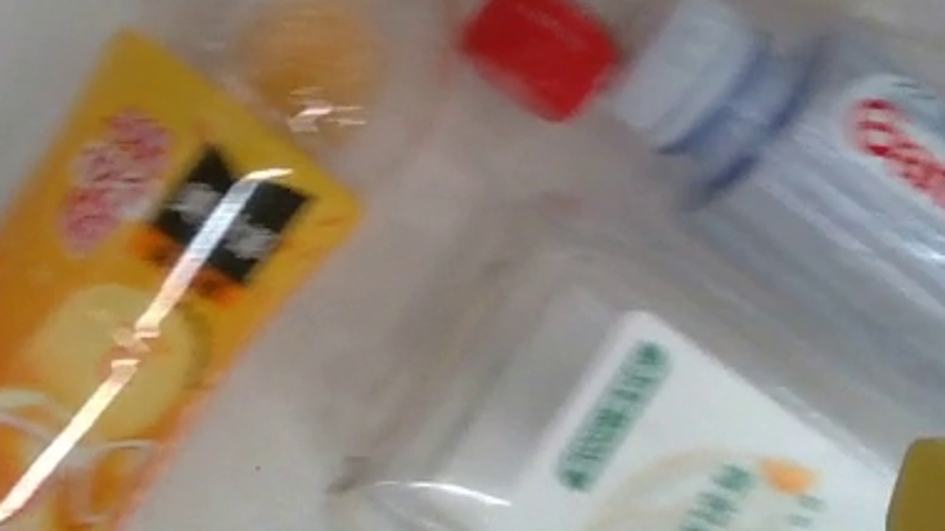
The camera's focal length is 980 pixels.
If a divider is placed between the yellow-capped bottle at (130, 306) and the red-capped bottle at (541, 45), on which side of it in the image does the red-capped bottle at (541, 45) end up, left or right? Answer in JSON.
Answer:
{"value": "right"}
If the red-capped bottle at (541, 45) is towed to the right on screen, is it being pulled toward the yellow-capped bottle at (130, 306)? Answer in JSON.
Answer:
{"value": "no"}
